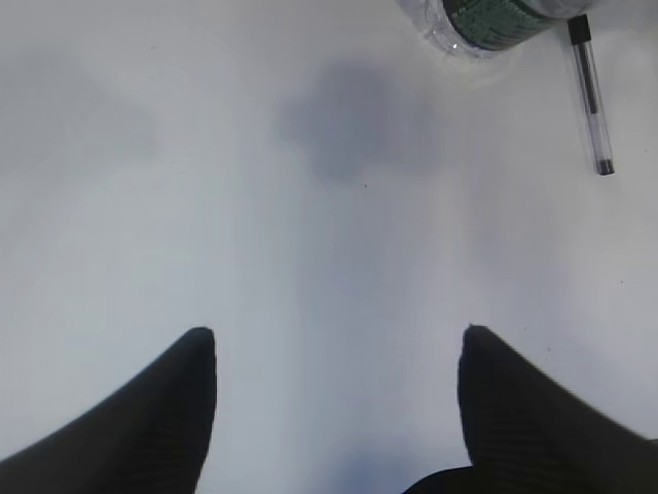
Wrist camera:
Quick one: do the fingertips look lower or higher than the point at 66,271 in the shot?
lower
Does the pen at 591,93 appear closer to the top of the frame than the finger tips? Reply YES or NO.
YES
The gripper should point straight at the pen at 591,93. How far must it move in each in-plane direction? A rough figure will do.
16 centimeters to the right and 4 centimeters up
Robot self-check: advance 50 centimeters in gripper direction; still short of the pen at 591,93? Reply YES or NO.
NO
